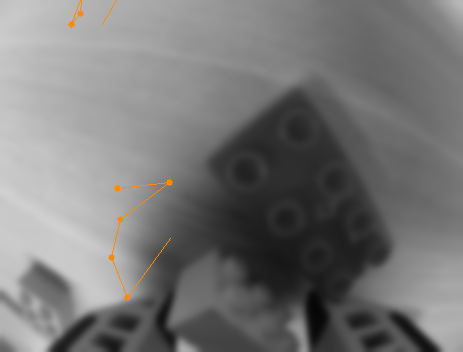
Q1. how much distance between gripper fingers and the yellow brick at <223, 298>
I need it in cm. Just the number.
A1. 3

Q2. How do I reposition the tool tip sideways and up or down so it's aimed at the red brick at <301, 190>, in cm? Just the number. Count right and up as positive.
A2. +1, +5

